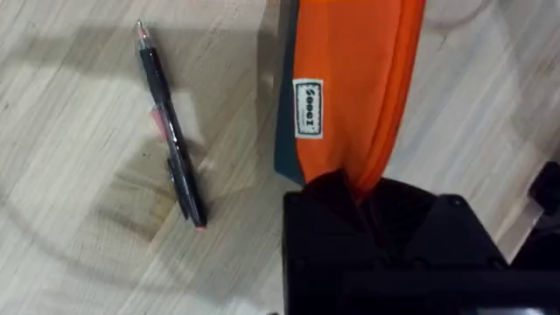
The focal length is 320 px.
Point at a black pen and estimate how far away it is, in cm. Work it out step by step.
Position in the image: (171, 139)
Edges: (137, 23), (198, 227)
Apparent span = √((198 - 137)² + (227 - 23)²) = 213 px
Actual span ≈ 14.6 cm
Depth = focal length · actual span / apparent span = 320 · 14.6 / 213 = 21.9 cm
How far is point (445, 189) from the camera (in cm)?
31.4
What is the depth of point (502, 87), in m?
0.314
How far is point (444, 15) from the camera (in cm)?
27.8
